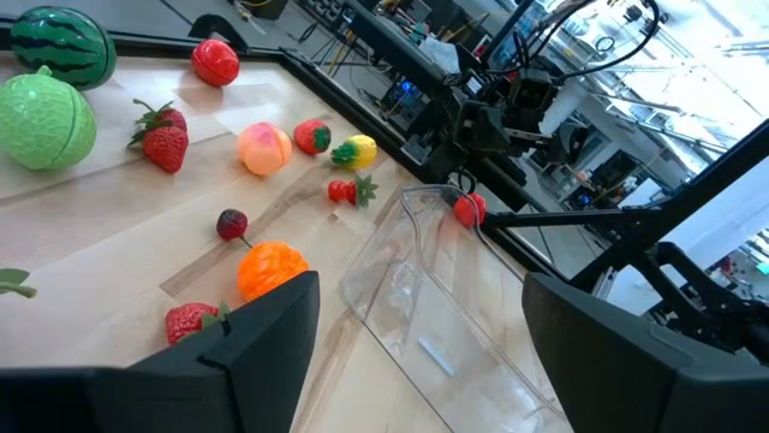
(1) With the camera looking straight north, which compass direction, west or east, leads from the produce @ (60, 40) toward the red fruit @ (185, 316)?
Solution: East
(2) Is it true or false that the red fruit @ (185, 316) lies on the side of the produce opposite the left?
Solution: True
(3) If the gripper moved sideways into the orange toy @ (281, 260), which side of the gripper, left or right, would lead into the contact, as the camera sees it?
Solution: Left
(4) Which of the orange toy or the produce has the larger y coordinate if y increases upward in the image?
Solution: The produce
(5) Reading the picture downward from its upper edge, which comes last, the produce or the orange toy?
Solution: The orange toy
